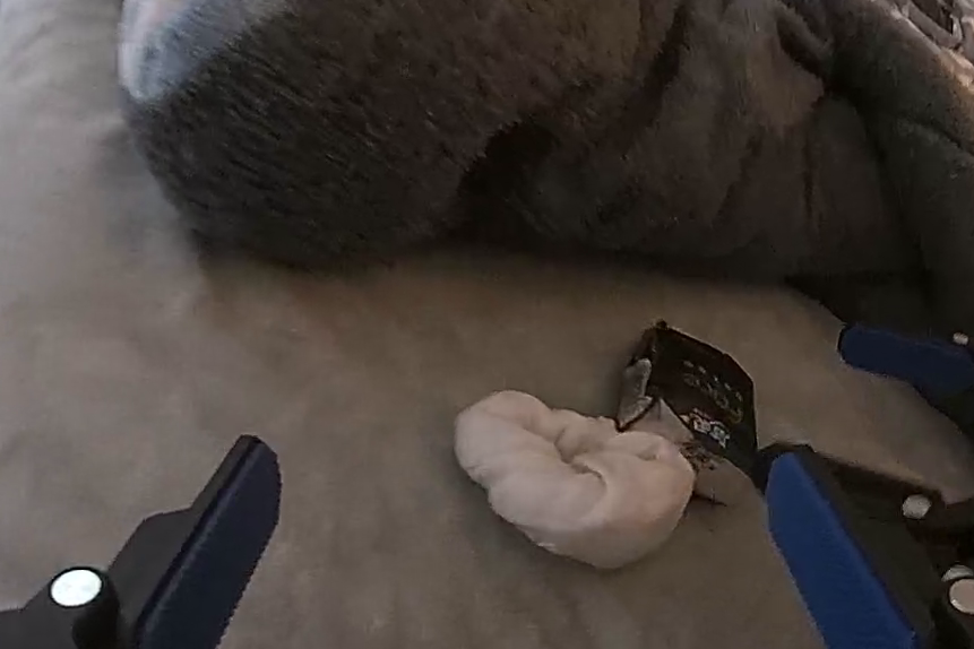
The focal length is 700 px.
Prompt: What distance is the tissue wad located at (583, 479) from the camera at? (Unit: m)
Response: Approximately 0.188m.

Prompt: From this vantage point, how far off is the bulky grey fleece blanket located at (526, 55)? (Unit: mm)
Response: About 211mm.

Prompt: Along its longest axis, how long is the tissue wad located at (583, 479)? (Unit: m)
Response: It's about 0.072m long.

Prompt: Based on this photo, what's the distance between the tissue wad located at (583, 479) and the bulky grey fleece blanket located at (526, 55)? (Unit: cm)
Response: Just about 12.8cm.

